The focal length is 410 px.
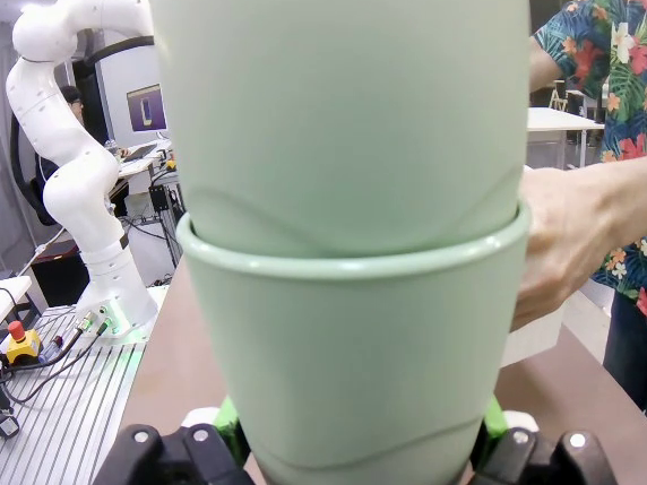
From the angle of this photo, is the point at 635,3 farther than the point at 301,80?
Yes

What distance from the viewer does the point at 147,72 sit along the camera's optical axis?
3188 millimetres

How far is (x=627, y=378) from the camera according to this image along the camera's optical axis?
63.9 centimetres

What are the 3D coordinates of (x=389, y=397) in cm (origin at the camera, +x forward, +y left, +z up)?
(7.2, -1.2, -2.9)

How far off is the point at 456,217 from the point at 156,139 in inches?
146.40

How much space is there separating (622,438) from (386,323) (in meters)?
0.434

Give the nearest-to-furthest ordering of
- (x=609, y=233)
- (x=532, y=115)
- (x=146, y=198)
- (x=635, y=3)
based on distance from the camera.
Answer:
1. (x=609, y=233)
2. (x=635, y=3)
3. (x=532, y=115)
4. (x=146, y=198)

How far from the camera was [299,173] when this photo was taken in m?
0.059

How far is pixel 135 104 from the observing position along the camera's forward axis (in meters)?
3.076

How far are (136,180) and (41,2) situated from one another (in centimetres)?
348.0

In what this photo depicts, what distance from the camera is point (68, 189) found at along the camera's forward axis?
0.658m

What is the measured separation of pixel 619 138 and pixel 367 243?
64.2 cm

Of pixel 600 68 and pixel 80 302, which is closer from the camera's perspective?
pixel 600 68

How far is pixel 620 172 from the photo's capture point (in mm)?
226

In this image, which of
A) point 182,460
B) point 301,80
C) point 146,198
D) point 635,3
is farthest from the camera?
point 146,198

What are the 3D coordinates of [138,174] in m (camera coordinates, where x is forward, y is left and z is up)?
(2.413, 1.196, 0.442)

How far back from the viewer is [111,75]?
3233 millimetres

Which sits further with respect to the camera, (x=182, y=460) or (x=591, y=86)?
(x=591, y=86)

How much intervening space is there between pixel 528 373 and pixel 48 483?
752mm

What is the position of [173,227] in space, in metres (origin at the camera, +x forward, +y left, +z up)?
(2.461, 0.955, 0.096)

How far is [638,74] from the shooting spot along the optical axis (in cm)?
41.4

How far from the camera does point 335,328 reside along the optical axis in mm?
66

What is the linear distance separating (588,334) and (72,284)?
2835mm
